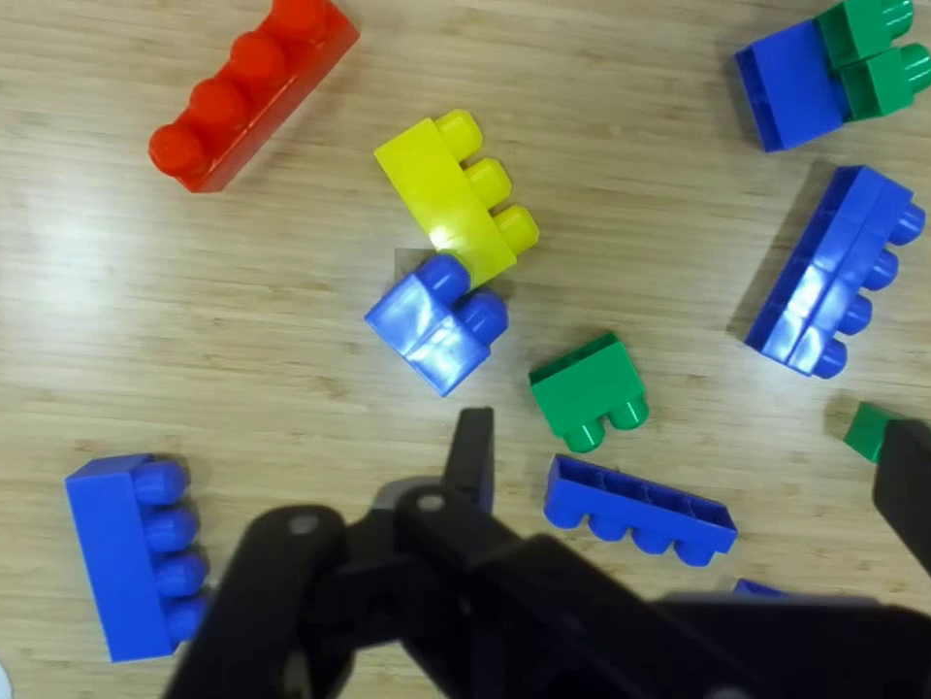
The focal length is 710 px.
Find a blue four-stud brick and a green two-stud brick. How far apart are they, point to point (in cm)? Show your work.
Blue four-stud brick: pixel (640, 506), depth ~ 45.5 cm
Green two-stud brick: pixel (591, 388), depth ~ 43.6 cm
Difference across the image ~ 8.3 cm
Depth difference = 45.5 - 43.6 = 1.9 cm
Distance = sqrt(difference across the image**2 + depth difference**2) = sqrt(8.3**2 + 1.9**2) = 8.5 cm
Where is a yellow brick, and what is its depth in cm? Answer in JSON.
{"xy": [451, 199], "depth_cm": 39.8}
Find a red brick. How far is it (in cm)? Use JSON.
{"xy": [244, 96], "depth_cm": 35.9}
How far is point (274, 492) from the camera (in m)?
0.470
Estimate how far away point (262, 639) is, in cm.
8.4
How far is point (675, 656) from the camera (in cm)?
7.4
